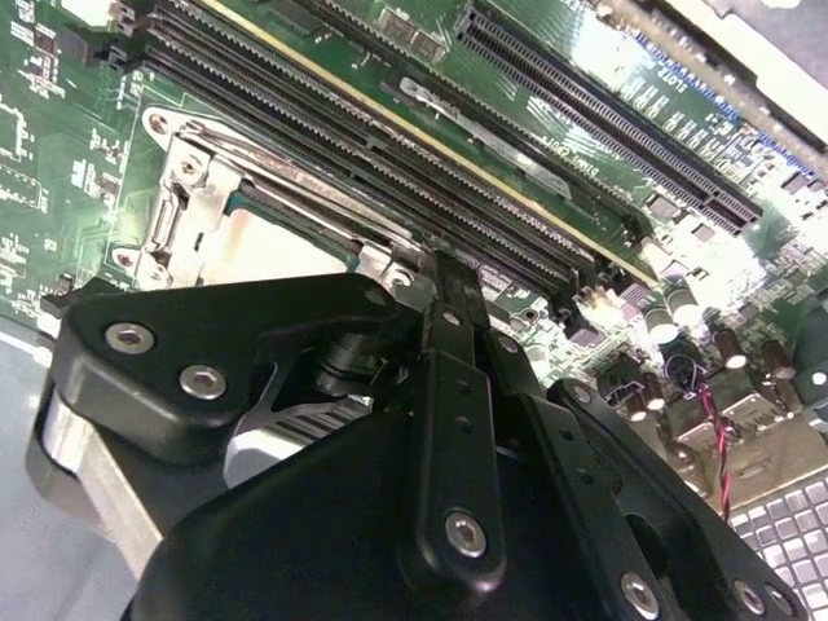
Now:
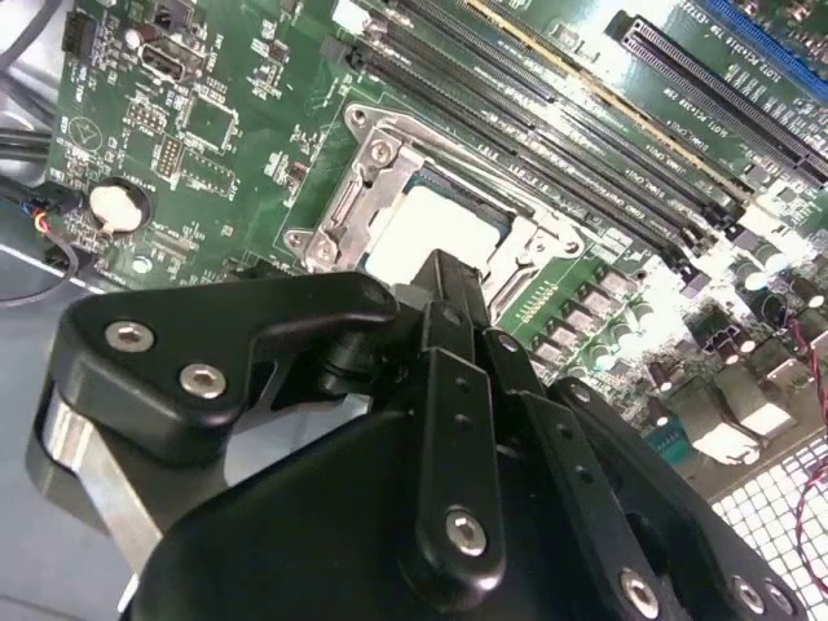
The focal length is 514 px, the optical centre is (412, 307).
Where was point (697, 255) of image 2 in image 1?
[583, 302]
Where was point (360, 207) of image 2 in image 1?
[180, 229]
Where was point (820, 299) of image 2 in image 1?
[742, 359]
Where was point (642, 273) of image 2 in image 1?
[531, 312]
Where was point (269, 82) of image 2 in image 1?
[46, 77]
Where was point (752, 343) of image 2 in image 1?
[660, 401]
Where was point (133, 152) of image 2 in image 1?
out of view
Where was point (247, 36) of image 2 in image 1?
[4, 18]
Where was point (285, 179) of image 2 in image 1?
[97, 191]
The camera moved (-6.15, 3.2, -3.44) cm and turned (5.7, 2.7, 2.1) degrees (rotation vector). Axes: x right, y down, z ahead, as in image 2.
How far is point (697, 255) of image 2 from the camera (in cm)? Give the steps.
In image 1: (583, 302)
Lens distortion: small
With the camera's turn undone = (583, 302) rotated by (-5.7, -2.7, -2.1) degrees = (558, 347)
Disparity in x = 558 − 697 = -139 px
Pixels from centre = 558 − 412 = 146 px
Depth = (focal length × move right − pixels from centre × move ahead) / disparity = (514 × (-6.15) − 146 × (-3.44)) / (-139) = (-3161.1 − (-502.24)) / (-139) = -2658.86 / (-139) = 19.1 cm
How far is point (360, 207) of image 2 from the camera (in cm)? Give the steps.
In image 1: (180, 229)
Lens distortion: small
With the camera's turn undone = (180, 229) rotated by (-5.7, -2.7, -2.1) degrees = (151, 289)
Disparity in x = 151 − 360 = -209 px
Pixels from centre = 151 − 412 = -261 px
Depth = (focal length × move right − pixels from centre × move ahead) / disparity = (514 × (-6.15) − (-261) × (-3.44)) / (-209) = (-3161.1 − 897.84) / (-209) = -4058.94 / (-209) = 19.4 cm
